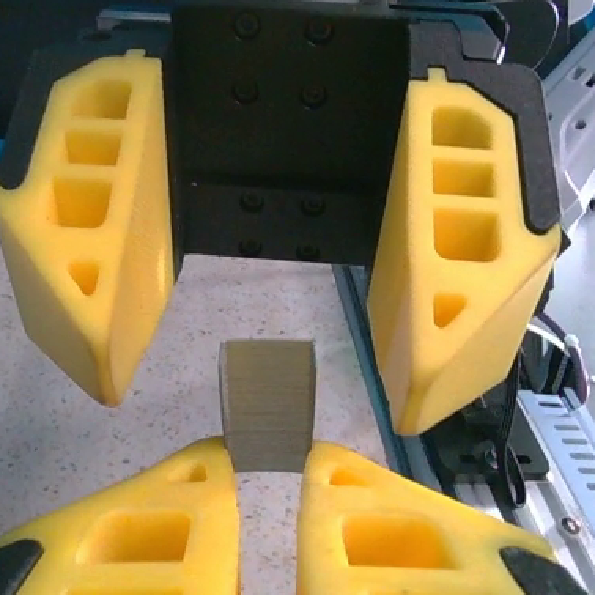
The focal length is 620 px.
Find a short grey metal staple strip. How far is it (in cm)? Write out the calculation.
Pixel: (268, 405)
Opposite edges: (221, 406), (314, 406)
Size in pixels = 314 − 221 = 93 px
Real size ≈ 1.3 cm
Depth = focal length × real size ÷ size in pixels = 620 × 1.3 ÷ 93 = 8.7 cm
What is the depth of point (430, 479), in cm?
35.8
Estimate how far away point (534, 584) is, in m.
0.056
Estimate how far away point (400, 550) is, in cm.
7.1
